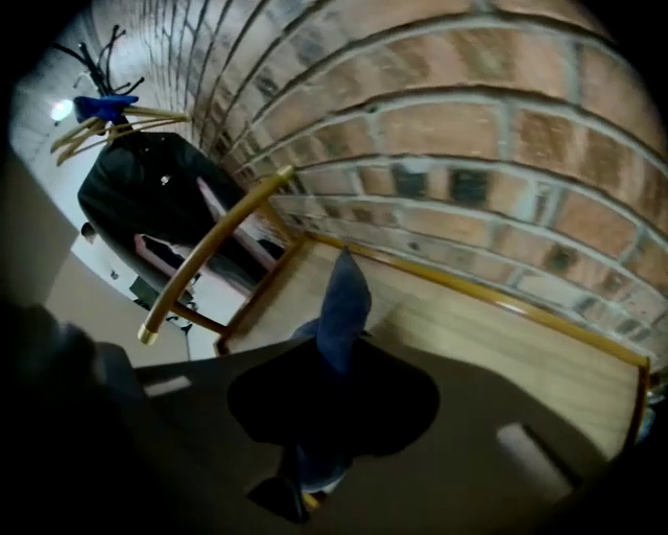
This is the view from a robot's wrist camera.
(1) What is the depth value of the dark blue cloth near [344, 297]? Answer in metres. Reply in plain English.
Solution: It's about 0.097 m away.
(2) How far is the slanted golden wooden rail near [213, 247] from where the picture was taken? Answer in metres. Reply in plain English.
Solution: Looks like 0.209 m.
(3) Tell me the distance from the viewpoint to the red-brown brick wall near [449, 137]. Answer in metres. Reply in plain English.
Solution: Somewhere near 0.106 m.
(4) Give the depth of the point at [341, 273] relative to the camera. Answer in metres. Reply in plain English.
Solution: The point at [341, 273] sits about 0.105 m away.
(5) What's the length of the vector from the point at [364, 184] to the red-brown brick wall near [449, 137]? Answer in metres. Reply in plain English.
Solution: roughly 0.134 m
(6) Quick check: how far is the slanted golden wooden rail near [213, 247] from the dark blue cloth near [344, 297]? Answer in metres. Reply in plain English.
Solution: Approximately 0.230 m.
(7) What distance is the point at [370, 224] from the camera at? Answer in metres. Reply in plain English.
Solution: Somewhere near 0.298 m.
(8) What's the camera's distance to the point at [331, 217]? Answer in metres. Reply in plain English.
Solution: About 0.362 m.
